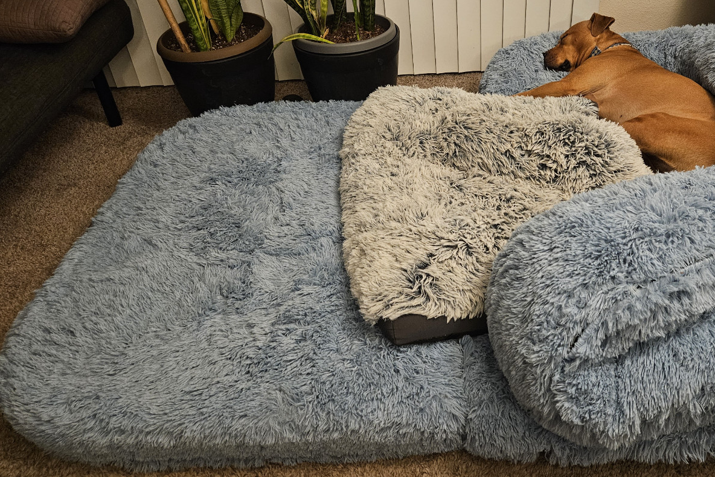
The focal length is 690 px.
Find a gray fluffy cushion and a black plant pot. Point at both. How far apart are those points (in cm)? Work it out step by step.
Gray fluffy cushion: pixel (459, 187), depth: about 143.5 cm
Black plant pot: pixel (223, 71), depth: about 188.0 cm
Offset across the image: about 71.3 cm
Depth offset = 188.0 - 143.5 = 44.5 cm
Total distance = sqrt(offset across the image^2 + depth offset^2) = sqrt(71.3^2 + 44.5^2) = 84.0 cm
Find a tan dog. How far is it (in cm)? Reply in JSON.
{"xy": [638, 97], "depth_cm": 158.0}
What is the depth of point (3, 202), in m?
1.793
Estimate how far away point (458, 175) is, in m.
1.469
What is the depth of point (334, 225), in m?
1.445
